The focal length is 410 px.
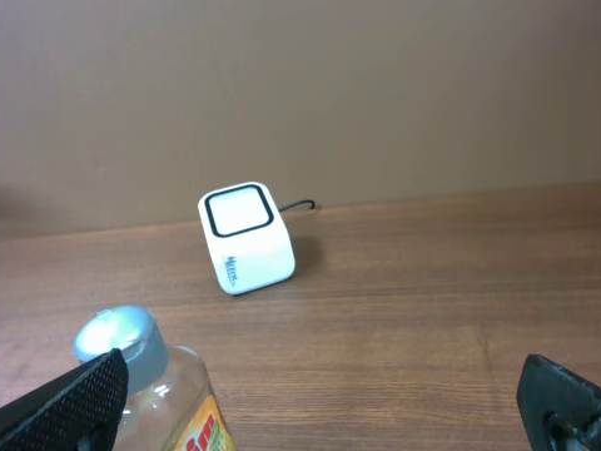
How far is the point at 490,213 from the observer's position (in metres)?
0.523

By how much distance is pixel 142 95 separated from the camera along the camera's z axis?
23.61 inches

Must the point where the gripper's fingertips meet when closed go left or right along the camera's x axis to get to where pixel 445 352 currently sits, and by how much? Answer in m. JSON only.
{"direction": "right", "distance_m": 0.115}

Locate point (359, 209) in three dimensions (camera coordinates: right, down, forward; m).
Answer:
(0.090, -0.024, 0.608)

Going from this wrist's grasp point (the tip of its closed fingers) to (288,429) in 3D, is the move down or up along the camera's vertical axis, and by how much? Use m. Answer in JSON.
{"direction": "down", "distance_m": 0.113}

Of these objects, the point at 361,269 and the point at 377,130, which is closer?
the point at 361,269

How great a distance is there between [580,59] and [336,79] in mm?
306

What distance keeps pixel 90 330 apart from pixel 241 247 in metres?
0.285

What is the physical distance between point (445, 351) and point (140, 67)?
53.5 cm

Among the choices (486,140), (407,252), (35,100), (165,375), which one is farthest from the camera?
(35,100)

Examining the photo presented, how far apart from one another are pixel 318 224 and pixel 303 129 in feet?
0.453

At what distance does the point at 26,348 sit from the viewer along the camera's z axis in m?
0.448

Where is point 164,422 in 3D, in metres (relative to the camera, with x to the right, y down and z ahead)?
(-0.056, 0.082, 0.170)

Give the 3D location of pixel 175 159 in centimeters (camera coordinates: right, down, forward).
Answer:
(-19.1, -10.2, 63.9)

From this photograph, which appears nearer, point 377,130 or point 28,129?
point 377,130

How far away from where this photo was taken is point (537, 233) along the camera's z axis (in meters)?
0.460

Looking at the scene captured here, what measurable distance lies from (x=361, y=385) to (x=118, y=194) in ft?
1.758

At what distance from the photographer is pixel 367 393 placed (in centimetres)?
31.0

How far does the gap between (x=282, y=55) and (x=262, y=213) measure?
21.8cm

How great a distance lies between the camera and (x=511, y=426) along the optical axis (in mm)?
262

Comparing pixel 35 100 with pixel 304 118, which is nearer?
pixel 304 118

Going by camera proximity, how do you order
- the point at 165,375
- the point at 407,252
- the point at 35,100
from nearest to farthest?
the point at 165,375 → the point at 407,252 → the point at 35,100

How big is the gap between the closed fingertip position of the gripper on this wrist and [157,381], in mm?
106

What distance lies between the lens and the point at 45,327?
1.571 feet

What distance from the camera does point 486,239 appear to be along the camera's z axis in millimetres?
469

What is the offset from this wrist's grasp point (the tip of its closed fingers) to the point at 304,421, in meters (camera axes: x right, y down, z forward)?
(-0.001, 0.109, 0.203)

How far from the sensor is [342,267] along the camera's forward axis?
18.70 inches
